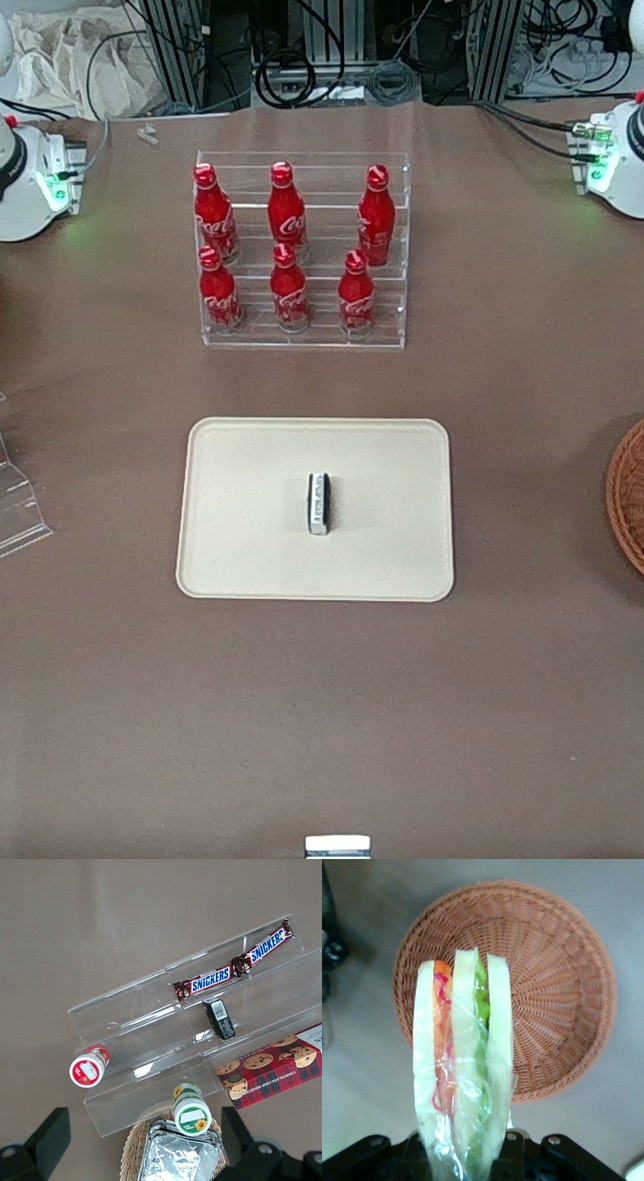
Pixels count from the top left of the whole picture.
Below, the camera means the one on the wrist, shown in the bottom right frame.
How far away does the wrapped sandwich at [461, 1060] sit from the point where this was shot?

Roughly 112 mm.

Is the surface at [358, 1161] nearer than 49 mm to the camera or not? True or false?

false

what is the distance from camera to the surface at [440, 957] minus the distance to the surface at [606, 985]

85 mm farther.

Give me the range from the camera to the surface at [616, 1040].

Around 363 mm.

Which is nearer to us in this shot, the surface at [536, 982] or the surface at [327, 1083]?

The surface at [536, 982].

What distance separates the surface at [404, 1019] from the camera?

379 mm or so.

